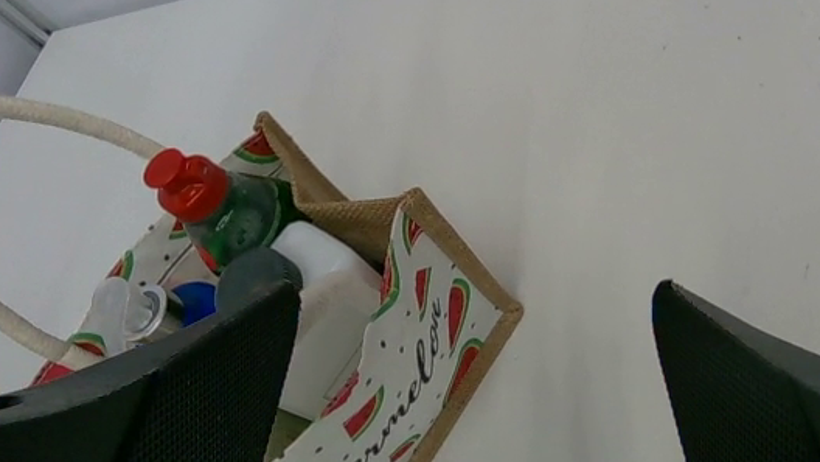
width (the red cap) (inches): 1.4
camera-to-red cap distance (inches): 10.4
